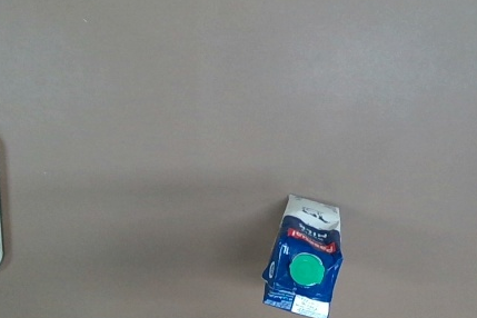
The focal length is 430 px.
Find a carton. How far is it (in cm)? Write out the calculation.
Pixel: (302, 258)
Opposite edges: (272, 248), (340, 265)
Apparent span = sqrt((340 - 272)^2 + (265 - 248)^2) = 70 px
Actual span: about 7.5 cm
Depth = focal length * actual span / apparent span = 430 * 7.5 / 70 = 46.1 cm
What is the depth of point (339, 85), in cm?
59.3
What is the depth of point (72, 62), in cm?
59.2
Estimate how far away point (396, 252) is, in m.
0.640
